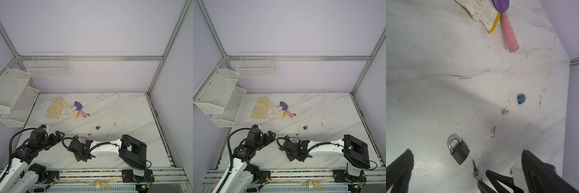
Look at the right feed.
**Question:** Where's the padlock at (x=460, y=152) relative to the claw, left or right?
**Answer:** Left, that's it.

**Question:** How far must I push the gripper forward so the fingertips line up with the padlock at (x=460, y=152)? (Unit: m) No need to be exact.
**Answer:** Looks like 0.08 m.

